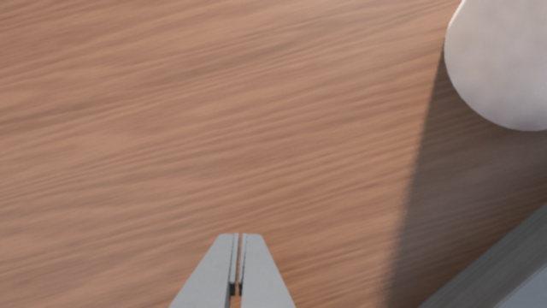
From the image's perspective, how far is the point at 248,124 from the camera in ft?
0.45

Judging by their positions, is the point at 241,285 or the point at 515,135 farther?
the point at 515,135

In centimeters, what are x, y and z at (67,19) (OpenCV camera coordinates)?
(-7.2, -4.7, 14.4)

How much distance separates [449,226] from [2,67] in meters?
0.16

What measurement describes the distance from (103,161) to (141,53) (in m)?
0.04

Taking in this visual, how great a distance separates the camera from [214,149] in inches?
5.34

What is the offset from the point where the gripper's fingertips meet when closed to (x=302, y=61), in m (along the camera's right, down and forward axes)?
(0.019, -0.055, 0.030)

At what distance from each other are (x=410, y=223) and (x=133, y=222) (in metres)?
0.09

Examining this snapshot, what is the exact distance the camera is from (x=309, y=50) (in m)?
0.14

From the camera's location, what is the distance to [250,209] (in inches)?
5.21

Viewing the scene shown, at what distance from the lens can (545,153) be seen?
0.443 feet

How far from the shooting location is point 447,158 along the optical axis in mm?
135

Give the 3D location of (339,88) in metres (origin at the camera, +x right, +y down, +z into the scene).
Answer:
(0.022, -0.022, 0.139)

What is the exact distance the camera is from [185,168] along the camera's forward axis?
0.442 feet

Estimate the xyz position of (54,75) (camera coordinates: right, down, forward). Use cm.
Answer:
(-7.5, -2.7, 14.0)

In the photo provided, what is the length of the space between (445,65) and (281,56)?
2.22 inches

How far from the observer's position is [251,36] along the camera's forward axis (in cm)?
14.3

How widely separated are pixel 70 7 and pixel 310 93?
0.09 meters

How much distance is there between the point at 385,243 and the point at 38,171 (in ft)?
0.38

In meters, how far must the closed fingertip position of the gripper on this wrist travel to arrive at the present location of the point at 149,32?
0.08

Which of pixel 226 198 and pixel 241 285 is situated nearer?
pixel 241 285

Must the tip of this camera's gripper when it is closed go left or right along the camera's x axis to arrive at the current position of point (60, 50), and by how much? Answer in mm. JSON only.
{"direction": "left", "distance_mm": 65}

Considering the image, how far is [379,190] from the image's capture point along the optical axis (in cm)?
13.3
